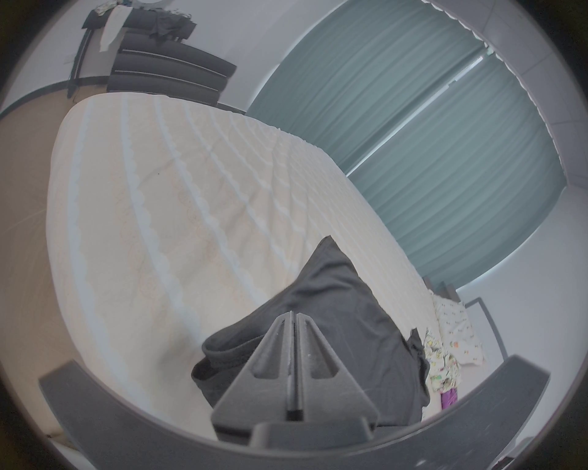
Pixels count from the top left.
[request] distance camera the spot at pixel (237, 273)
A) 17.8 cm B) 8.4 cm C) 37.7 cm
[reply] A
[request] distance camera the spot at pixel (281, 221)
A) 17.8 cm B) 29.0 cm
[reply] B
[request] distance camera the spot at pixel (192, 199)
A) 18.7 cm B) 39.0 cm
[reply] A
[request] distance camera the spot at pixel (160, 230)
A) 2.6 cm B) 4.5 cm C) 7.9 cm D) 13.8 cm
[reply] D
[request] distance camera the spot at pixel (182, 126)
A) 2.6 cm B) 24.8 cm C) 5.5 cm D) 11.6 cm
[reply] B
